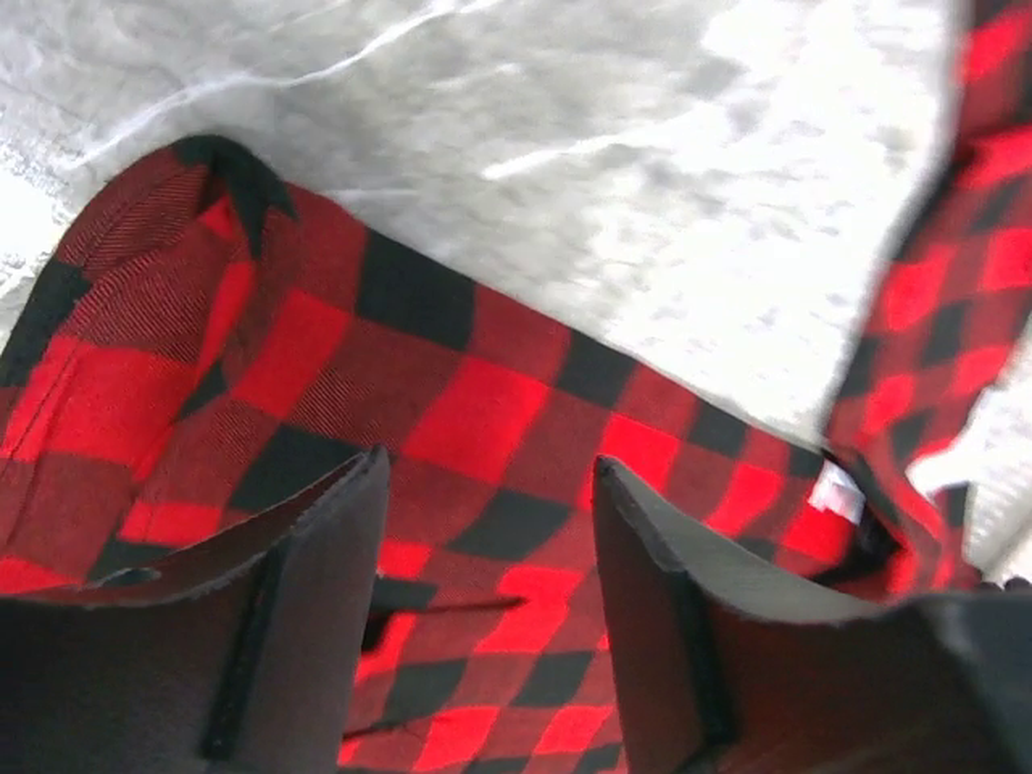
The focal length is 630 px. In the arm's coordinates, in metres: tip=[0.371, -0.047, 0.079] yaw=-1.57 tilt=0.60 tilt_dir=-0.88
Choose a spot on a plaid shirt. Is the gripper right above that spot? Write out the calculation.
Plaid shirt: pixel (220, 334)
Where the gripper would land: (410, 367)
Gap right in the image ~ -0.050 m
Gap up in the image ~ 0.020 m
Image right, in the arm's axes = (cos(yaw), sin(yaw)) = (cos(-1.57), sin(-1.57)) = (0.001, -1.000)
Image up, in the arm's axes = (-sin(yaw), cos(yaw)) = (1.000, 0.001)
Move = gap right * image right + gap up * image up = -0.050 * (0.001, -1.000) + 0.020 * (1.000, 0.001) = (0.020, 0.050) m
Target = tip + move = (0.371, -0.047) + (0.020, 0.050) = (0.391, 0.003) m
Distance to move = sqrt(0.020**2 + 0.050**2) = 0.054 m
Lined up (within 0.02 m)? 0.054 >= 0.02, so no
